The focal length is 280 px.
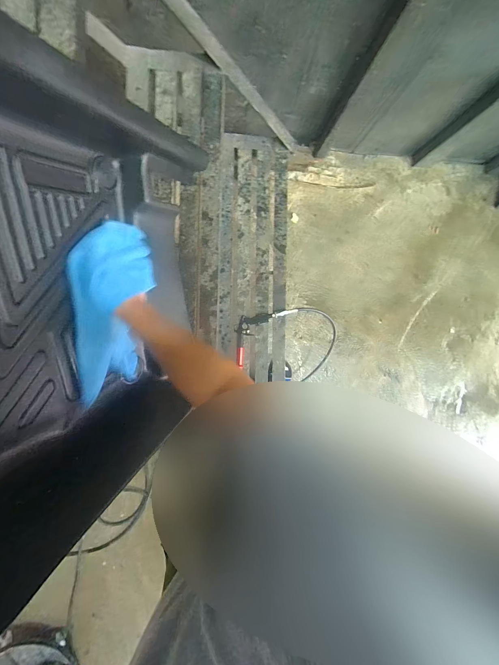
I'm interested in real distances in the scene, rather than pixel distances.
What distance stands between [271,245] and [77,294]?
0.748m

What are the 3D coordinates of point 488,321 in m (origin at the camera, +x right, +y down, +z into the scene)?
(1.281, -0.060, 1.489)

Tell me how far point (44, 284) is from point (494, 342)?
6.488 ft

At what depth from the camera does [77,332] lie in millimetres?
485

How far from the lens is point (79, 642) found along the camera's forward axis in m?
1.229

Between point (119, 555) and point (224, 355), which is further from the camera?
point (119, 555)

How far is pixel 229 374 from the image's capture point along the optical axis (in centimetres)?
40.0

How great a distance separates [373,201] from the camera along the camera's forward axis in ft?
4.612

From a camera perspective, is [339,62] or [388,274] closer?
[339,62]

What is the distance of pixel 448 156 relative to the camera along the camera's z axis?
53.44 inches

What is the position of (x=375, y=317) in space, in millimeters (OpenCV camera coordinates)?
(643, -76, 1419)

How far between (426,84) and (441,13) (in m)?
0.245

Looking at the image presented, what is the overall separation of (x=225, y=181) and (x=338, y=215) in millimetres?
638

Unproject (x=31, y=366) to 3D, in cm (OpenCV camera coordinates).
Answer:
(-33.5, 5.2, 42.6)

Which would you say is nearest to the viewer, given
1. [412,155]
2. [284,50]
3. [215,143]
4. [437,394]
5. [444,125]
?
[215,143]

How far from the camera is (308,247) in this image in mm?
1364

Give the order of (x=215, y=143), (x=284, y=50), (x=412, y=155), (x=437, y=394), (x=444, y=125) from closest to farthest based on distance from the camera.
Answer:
(x=215, y=143) < (x=284, y=50) < (x=444, y=125) < (x=412, y=155) < (x=437, y=394)

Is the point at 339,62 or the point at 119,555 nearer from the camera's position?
the point at 339,62

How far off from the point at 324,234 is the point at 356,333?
51.9 centimetres

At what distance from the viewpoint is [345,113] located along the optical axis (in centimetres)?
106.7

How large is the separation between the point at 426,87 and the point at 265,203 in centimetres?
70.1

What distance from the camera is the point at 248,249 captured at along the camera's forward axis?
1.055 meters

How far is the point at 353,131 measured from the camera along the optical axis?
1.206 m
